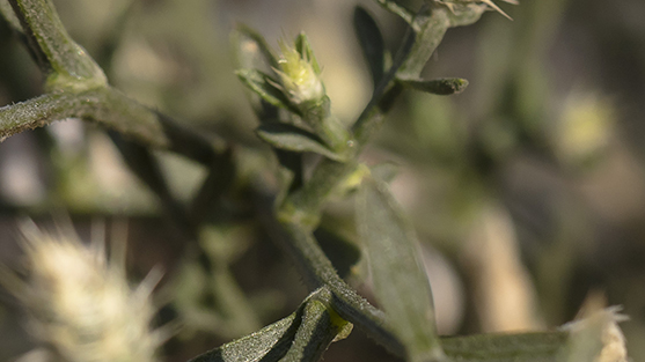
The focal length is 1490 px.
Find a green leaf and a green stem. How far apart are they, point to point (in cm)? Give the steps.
Green leaf: pixel (397, 271), depth: about 9.0 cm
Green stem: pixel (369, 118), depth: about 10.4 cm
Difference in the image plane: about 0.8 cm
Depth difference = 10.4 - 9.0 = 1.4 cm
Straight-line distance = sqrt(difference in the image plane^2 + depth difference^2) = sqrt(0.8^2 + 1.4^2) = 1.6 cm
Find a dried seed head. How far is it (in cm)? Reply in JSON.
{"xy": [87, 319], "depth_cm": 11.1}
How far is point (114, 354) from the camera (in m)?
0.111
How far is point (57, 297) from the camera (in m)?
0.111
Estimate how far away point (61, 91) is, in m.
0.103
